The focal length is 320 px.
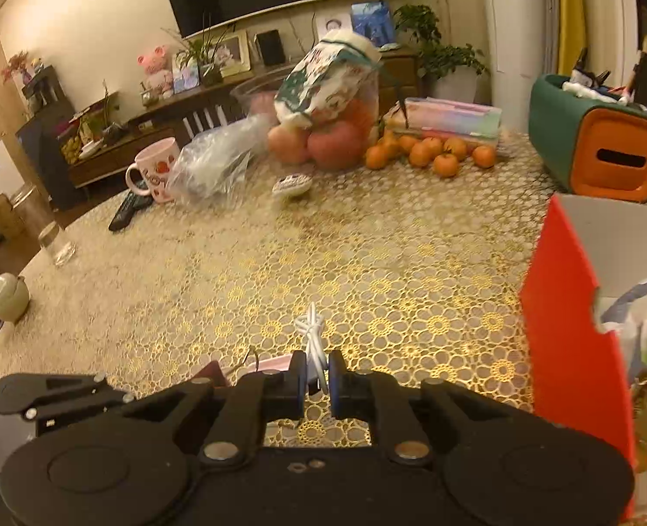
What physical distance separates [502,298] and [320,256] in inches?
7.55

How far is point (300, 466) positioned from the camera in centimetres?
5.0

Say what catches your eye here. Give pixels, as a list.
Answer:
- white cable [313, 333]

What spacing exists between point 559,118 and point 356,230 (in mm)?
300

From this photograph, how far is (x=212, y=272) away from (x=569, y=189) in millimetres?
456

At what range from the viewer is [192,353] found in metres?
0.28

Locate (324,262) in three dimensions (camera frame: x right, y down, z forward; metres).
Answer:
(0.001, 0.000, 0.339)

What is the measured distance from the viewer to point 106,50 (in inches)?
59.35

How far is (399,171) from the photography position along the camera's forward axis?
448 millimetres

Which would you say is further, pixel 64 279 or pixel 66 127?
pixel 66 127

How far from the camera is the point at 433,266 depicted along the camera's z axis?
30.7cm

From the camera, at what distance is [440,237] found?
335 mm

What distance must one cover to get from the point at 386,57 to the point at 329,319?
1.45 meters

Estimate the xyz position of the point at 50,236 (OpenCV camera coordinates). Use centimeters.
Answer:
(-52.9, -6.1, 46.0)

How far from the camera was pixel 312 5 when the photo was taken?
138.7 centimetres

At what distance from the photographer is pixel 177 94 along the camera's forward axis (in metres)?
1.71

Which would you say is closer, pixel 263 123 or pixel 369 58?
pixel 369 58
